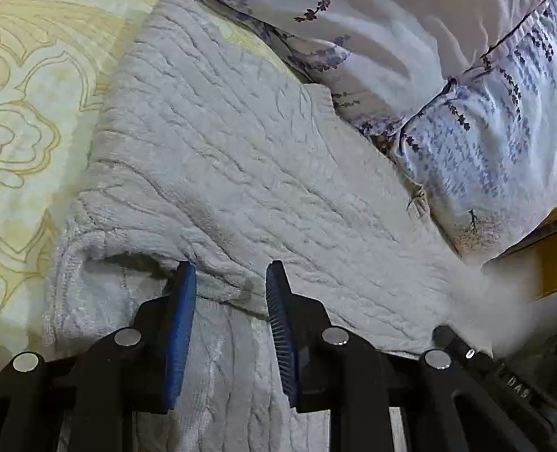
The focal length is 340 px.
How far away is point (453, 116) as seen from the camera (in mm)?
340

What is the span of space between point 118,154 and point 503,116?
0.409m

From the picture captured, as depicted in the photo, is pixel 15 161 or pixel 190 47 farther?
pixel 190 47

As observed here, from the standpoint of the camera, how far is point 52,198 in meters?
0.096

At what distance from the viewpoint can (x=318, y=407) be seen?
2.78 inches

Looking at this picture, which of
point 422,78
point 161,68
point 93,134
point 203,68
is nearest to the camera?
point 93,134

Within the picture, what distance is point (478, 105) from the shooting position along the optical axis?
1.079ft

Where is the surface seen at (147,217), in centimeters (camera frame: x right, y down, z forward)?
(-4.4, -0.2, 11.0)

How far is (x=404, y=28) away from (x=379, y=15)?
29 mm

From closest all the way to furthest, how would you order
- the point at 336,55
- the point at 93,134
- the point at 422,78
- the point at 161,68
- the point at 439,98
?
the point at 93,134, the point at 161,68, the point at 336,55, the point at 422,78, the point at 439,98

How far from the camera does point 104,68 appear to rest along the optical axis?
5.17 inches

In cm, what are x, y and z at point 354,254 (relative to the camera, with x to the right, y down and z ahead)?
(5.0, 1.9, 22.2)

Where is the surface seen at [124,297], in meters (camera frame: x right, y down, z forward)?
(-0.050, 0.025, 0.103)

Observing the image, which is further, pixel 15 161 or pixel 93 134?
pixel 93 134

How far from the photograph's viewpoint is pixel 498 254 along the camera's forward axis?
53.0 centimetres

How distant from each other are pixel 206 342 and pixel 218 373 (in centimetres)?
1.3

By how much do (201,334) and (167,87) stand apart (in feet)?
0.349

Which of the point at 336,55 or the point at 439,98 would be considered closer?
the point at 336,55

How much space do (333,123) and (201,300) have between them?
0.211 metres

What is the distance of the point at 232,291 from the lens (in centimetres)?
13.4

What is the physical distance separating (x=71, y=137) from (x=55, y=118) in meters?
0.011

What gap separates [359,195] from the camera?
26.9cm

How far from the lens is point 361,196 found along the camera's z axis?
10.61 inches
